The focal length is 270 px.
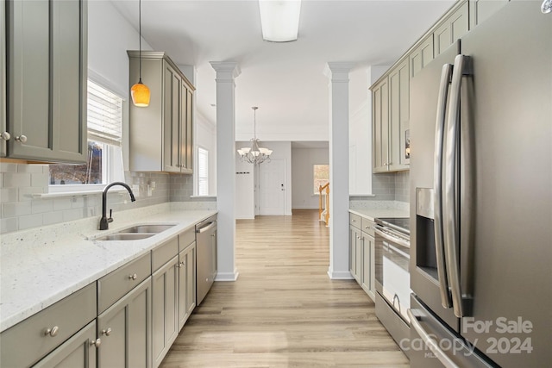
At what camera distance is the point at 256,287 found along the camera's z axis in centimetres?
321

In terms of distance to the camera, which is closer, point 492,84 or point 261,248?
point 492,84

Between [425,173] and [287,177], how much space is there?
861 cm

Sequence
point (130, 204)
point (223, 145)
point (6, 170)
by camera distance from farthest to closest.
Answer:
point (223, 145)
point (130, 204)
point (6, 170)

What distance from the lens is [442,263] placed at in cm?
92

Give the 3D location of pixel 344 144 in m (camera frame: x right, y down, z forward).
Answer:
(0.89, -0.51, 3.55)

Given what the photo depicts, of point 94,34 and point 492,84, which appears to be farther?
point 94,34

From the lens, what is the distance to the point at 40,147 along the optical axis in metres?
1.17

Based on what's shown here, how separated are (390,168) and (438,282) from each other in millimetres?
2201

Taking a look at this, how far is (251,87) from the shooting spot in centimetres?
462

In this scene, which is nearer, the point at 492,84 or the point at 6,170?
the point at 492,84

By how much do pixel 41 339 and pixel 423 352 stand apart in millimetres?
1382

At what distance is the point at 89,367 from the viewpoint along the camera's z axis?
1042 mm

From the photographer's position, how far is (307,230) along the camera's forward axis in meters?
6.76

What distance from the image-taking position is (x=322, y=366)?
186cm

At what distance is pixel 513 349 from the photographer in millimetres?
696

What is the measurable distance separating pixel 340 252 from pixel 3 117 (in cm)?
330

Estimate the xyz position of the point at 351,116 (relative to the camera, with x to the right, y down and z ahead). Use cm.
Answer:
(190, -169, 687)

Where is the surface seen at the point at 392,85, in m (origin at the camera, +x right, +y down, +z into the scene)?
(1.27, -1.08, 3.00)

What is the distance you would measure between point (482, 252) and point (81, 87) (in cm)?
187

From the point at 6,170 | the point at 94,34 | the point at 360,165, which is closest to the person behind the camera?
the point at 6,170

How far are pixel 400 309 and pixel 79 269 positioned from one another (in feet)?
6.32

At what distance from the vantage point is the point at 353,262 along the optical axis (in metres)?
3.33
